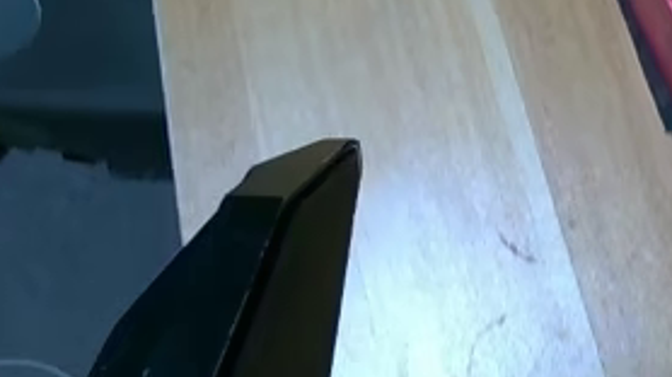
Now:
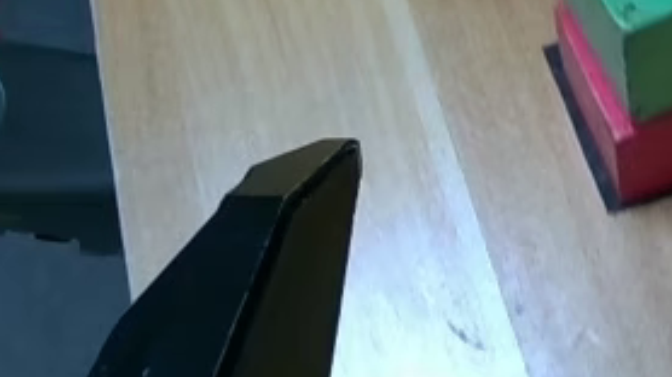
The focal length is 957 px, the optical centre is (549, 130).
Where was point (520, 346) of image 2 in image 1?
[572, 262]
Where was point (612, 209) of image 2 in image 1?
[671, 130]
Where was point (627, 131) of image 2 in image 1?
out of view
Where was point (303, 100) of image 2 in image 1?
[356, 7]
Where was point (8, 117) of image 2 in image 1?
[43, 28]
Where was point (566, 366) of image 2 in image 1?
[619, 284]
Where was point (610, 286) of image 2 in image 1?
[666, 207]
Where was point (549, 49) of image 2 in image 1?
out of view
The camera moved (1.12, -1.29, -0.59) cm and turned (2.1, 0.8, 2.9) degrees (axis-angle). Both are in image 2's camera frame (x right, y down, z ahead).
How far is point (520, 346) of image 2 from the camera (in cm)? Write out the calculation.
Match in image 1: (572, 262)
Lens distortion: small
Without the rotation = (572, 262) rotated by (-2.1, -0.8, -2.9) degrees = (566, 297)
Shift in y = 297 - 346 = -49 px
Pixels from centre = 297 - 130 = 167 px
Depth = (focal length * move down - pixels from centre * move ahead) / shift = (957 * (-1.29) - 167 * (-0.59)) / (-49) = (-1234.53 - (-98.53)) / (-49) = -1136 / (-49) = 23.2 cm
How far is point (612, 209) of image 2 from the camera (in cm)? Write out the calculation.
Match in image 1: (671, 130)
Lens distortion: small
Without the rotation = (671, 130) rotated by (-2.1, -0.8, -2.9) degrees = (658, 159)
Shift in y = 159 - 209 = -50 px
Pixels from centre = 159 - 130 = 29 px
Depth = (focal length * move down - pixels from centre * move ahead) / shift = (957 * (-1.29) - 29 * (-0.59)) / (-50) = (-1234.53 - (-17.11)) / (-50) = -1217.42 / (-50) = 24.3 cm
